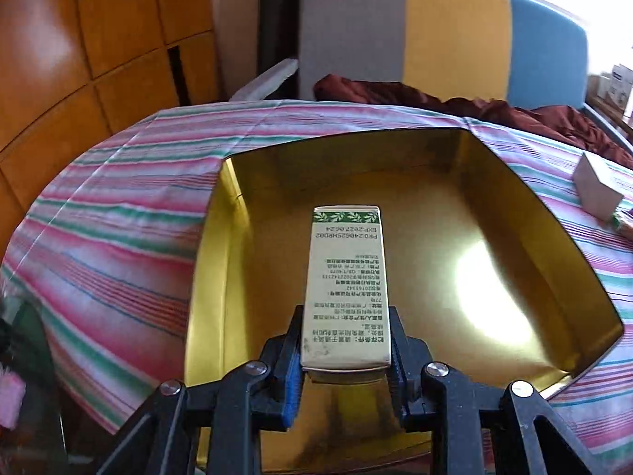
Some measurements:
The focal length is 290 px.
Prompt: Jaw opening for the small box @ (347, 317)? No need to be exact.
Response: 28 mm

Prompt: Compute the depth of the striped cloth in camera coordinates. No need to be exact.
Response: 249 mm

